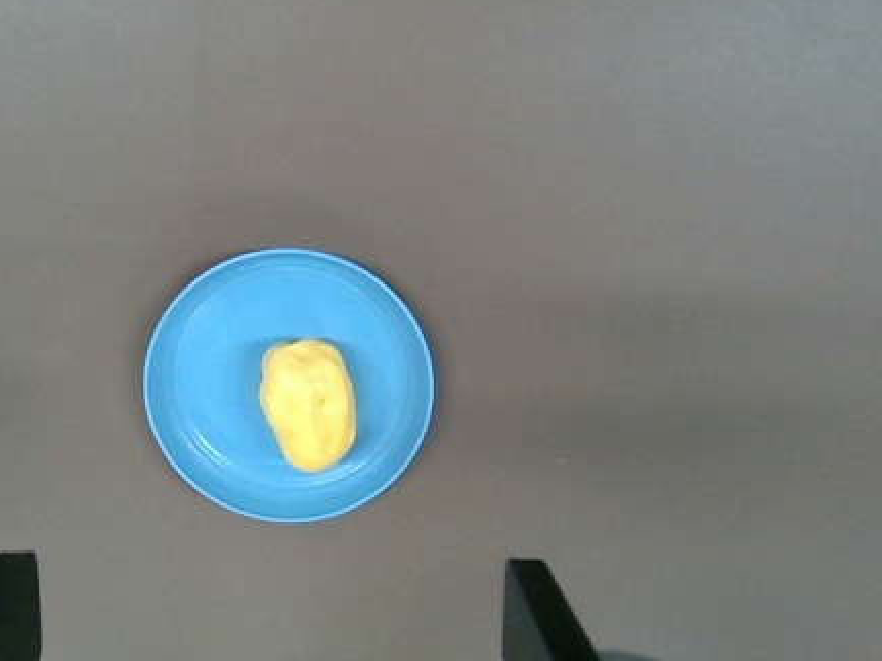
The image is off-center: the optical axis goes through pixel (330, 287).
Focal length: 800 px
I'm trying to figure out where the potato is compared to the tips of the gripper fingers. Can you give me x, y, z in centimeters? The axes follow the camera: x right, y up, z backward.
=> [-0.4, -1.4, -34.4]
